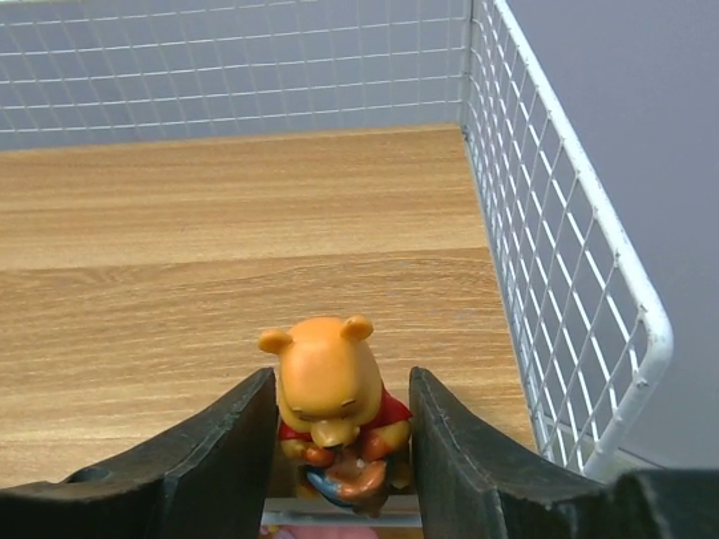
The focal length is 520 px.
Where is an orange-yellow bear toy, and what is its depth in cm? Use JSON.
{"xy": [344, 428], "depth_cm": 11.1}
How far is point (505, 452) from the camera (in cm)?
8.7
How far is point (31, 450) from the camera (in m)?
0.152
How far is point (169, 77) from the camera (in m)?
0.245
